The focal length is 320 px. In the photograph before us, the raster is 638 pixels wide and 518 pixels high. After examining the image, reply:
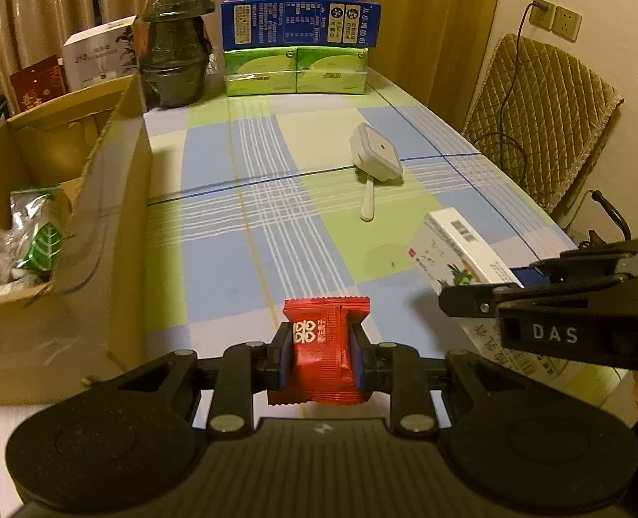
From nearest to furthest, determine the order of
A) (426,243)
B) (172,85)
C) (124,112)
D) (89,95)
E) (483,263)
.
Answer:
(483,263) → (426,243) → (124,112) → (89,95) → (172,85)

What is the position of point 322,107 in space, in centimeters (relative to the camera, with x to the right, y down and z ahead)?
(0.6, -26.1, 51.9)

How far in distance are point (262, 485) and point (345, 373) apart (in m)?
0.087

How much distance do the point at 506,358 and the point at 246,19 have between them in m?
0.583

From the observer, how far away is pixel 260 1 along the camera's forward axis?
0.407 meters

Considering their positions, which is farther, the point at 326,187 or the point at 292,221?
the point at 326,187

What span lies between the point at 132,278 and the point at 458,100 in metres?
1.093

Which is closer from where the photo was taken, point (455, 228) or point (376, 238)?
point (455, 228)

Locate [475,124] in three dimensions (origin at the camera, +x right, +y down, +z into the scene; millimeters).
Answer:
(494, -422, 876)

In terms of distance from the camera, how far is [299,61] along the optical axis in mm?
505

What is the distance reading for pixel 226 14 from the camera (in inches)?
16.28

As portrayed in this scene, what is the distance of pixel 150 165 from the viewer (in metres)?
0.373

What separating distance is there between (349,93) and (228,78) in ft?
0.752

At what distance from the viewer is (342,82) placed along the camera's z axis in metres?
0.544

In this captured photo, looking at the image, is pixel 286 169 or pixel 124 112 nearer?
pixel 124 112

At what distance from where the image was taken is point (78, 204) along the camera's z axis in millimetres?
145

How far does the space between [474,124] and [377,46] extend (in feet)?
1.321

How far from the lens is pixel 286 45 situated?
0.482 m

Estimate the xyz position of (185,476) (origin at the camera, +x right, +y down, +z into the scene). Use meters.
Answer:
(-0.023, 0.038, 0.044)

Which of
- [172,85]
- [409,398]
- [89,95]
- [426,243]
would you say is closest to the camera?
[409,398]

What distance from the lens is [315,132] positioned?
0.460m

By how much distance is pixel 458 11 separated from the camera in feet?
2.203

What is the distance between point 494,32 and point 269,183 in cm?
95.6
